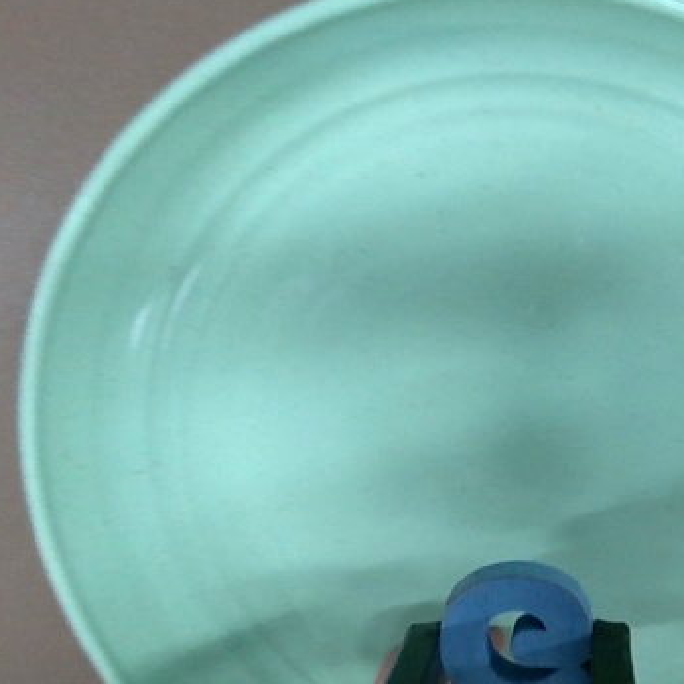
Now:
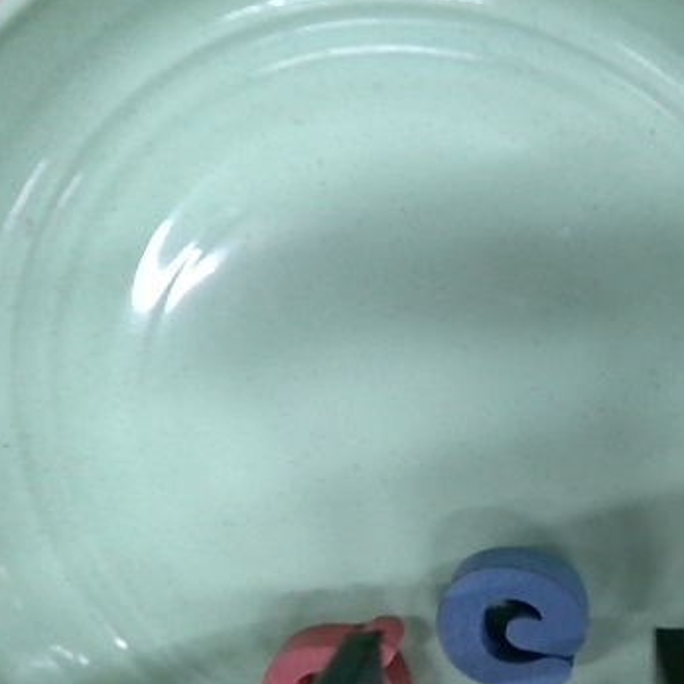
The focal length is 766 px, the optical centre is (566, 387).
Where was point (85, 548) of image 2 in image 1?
[205, 568]
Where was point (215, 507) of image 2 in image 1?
[328, 526]
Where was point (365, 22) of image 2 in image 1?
[487, 89]
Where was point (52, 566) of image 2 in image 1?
[176, 584]
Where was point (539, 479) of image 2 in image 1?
[632, 495]
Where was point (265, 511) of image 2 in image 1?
[375, 529]
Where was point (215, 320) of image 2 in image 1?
[336, 354]
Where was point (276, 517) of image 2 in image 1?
[386, 534]
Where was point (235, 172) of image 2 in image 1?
[360, 221]
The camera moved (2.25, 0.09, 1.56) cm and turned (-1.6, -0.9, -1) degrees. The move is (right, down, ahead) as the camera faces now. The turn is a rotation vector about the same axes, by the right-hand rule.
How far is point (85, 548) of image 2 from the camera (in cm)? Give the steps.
Same point in image 1: (205, 568)
Lens distortion: small
Without the rotation = (205, 568) rotated by (1.6, 0.9, 1) degrees = (219, 538)
Shift in x = 219 - 85 = 134 px
Pixels from centre = 219 - 566 = -347 px
Depth = (focal length · move right - pixels from centre · move ahead) / shift = (766 · 2.25 - (-347) · 1.56) / 134 = (1723.5 - (-541.32)) / 134 = 2264.82 / 134 = 16.9 cm
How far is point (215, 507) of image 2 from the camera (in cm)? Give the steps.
Same point in image 1: (328, 526)
Lens distortion: small
Without the rotation = (328, 526) rotated by (1.6, 0.9, 1) degrees = (340, 499)
Shift in x = 340 - 215 = 125 px
Pixels from centre = 340 - 566 = -226 px
Depth = (focal length · move right - pixels from centre · move ahead) / shift = (766 · 2.25 - (-226) · 1.56) / 125 = (1723.5 - (-352.56)) / 125 = 2076.06 / 125 = 16.6 cm
